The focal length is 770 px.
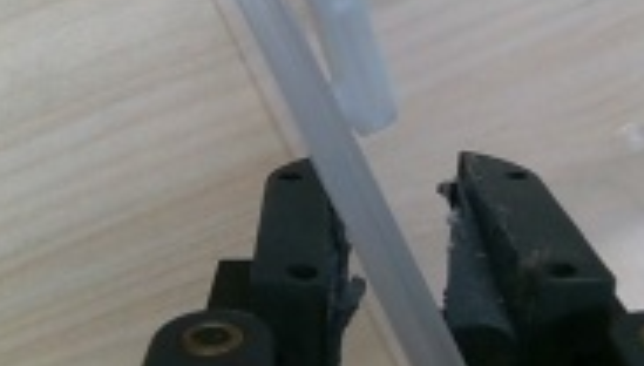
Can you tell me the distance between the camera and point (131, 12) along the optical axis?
0.602 ft

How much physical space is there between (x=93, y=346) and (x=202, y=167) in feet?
0.154

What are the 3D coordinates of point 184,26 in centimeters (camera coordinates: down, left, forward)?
(-3.7, 3.3, 18.3)

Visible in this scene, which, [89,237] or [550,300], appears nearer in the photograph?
[550,300]

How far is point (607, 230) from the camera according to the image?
17.7 cm

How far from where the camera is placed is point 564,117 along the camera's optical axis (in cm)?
18.1

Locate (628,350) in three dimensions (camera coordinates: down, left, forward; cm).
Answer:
(1.6, -2.9, 7.2)

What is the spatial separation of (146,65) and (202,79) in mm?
14

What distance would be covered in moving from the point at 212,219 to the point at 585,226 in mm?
86

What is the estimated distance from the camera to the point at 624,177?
0.587 feet

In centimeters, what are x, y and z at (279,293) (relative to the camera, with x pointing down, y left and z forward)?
(1.2, 0.4, 8.0)

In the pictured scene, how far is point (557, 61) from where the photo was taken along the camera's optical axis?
183 mm

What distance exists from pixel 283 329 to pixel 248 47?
11.4cm

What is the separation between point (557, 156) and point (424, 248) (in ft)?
0.127

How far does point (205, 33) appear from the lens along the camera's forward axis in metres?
0.183

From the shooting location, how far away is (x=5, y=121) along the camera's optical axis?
0.587 ft

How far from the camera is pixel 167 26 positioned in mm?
183

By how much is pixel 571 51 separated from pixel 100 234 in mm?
120

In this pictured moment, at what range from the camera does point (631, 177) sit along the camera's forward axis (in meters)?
0.179
